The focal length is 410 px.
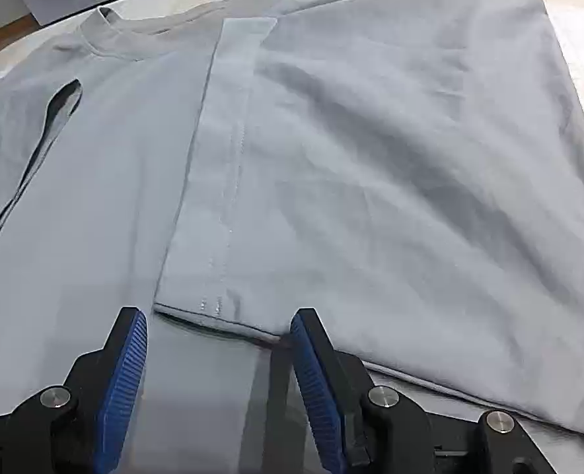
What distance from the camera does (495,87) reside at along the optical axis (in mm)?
208

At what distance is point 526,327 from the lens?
141mm

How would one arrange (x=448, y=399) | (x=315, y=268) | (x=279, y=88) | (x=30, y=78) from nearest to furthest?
(x=448, y=399) → (x=315, y=268) → (x=279, y=88) → (x=30, y=78)

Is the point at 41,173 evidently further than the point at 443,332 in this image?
Yes

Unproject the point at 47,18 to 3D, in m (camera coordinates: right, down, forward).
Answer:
(-1.301, -1.225, 1.689)

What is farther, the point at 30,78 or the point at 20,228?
the point at 30,78

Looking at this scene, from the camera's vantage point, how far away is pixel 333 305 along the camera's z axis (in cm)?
16.0

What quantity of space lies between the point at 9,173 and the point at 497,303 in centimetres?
31.9

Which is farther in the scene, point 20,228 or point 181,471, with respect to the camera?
point 20,228

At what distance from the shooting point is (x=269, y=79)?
9.17 inches

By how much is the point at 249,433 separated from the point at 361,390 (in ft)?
0.223

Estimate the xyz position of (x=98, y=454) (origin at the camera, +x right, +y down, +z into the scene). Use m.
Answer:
(-0.036, 0.044, 0.065)

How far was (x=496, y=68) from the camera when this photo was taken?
214 millimetres

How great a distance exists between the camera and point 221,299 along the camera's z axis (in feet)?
0.557

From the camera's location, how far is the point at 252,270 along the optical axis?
0.575 feet

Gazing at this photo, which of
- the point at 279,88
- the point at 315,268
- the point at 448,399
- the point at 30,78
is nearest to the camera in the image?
the point at 448,399

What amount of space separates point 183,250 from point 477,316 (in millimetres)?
134

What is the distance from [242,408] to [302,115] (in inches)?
5.95

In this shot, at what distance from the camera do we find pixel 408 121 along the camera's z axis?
19.9cm

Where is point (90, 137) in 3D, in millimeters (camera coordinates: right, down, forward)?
(-138, -69, 248)

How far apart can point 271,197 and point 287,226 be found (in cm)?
1.9

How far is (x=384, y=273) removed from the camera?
166 mm
